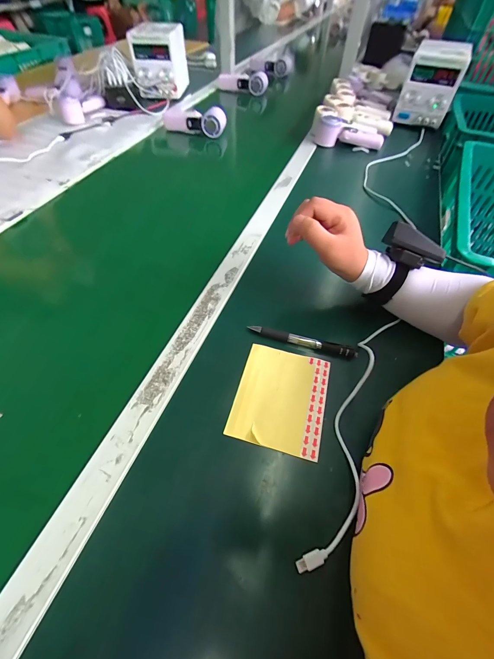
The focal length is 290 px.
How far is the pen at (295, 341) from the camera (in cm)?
37.5
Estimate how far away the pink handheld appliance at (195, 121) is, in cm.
78.0
